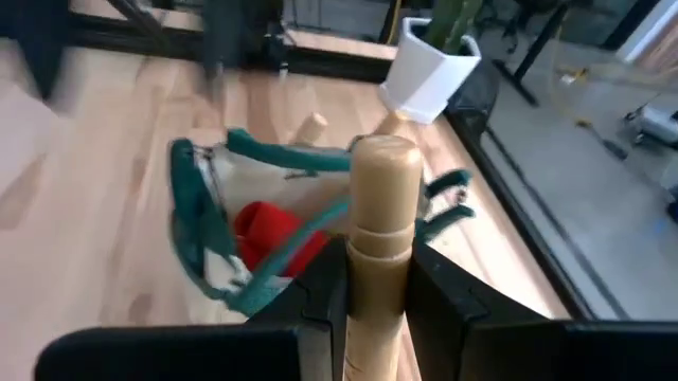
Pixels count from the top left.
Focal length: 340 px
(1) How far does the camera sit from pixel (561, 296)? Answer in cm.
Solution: It's roughly 43.1 cm from the lens.
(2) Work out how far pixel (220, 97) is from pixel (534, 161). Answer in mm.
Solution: Just about 2302 mm.
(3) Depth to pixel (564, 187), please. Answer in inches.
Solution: Roughly 85.8 in from the viewpoint.
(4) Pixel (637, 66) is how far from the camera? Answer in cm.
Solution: Around 436.5 cm.
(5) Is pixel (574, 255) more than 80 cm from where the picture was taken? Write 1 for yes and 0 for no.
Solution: 1
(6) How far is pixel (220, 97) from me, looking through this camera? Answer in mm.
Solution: Depth: 534 mm.
